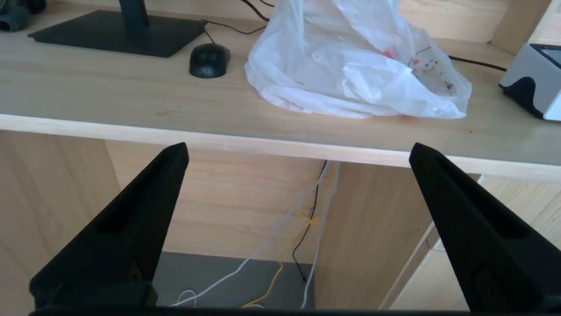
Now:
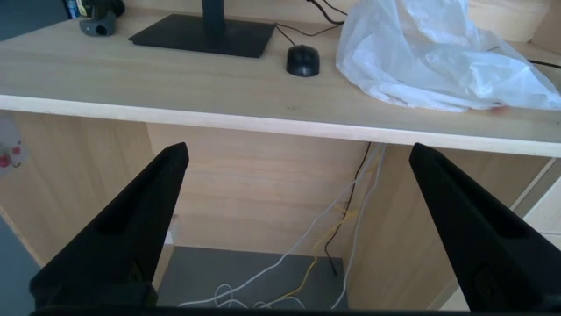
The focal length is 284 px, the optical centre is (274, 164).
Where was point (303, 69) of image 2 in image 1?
[206, 70]
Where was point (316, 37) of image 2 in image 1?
[251, 35]
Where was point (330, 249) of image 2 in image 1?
[298, 255]
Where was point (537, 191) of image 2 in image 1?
hidden
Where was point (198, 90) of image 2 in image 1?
[72, 93]
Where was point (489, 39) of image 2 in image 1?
[423, 38]
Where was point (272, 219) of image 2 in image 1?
[236, 224]
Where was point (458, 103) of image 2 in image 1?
[357, 108]
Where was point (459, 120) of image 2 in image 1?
[354, 128]
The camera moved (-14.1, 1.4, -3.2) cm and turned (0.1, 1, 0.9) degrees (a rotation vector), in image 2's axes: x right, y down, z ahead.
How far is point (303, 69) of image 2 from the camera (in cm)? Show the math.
In image 1: (206, 70)
Lens distortion: small
With the camera's turn undone = (206, 70) rotated by (-0.1, -1, -0.9) degrees = (199, 71)
Parallax in x = 199 − 303 = -104 px
Pixels from centre = 199 − 274 = -75 px
Depth = (focal length × move right − pixels from centre × move ahead) ÷ parallax = (284 × (-14.1) − (-75) × (-3.2)) ÷ (-104) = (-4004.4 − 240) ÷ (-104) = -4244.4 ÷ (-104) = 40.8 cm
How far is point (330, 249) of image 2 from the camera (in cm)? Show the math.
In image 1: (298, 255)
Lens distortion: small
With the camera's turn undone = (298, 255) rotated by (-0.1, -1, -0.9) degrees = (294, 255)
Parallax in x = 294 − 330 = -36 px
Pixels from centre = 294 − 274 = 20 px
Depth = (focal length × move right − pixels from centre × move ahead) ÷ parallax = (284 × (-14.1) − 20 × (-3.2)) ÷ (-36) = (-4004.4 − (-64)) ÷ (-36) = -3940.4 ÷ (-36) = 109.5 cm
